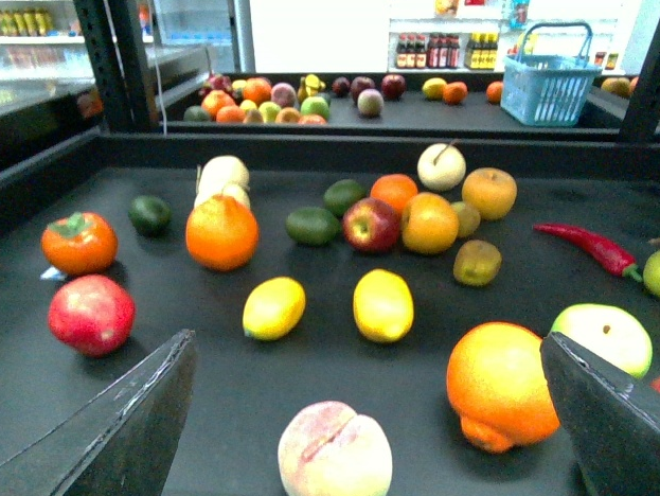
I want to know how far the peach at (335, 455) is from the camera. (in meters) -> 0.275
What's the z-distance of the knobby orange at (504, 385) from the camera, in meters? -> 0.317
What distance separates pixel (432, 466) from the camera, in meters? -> 0.342
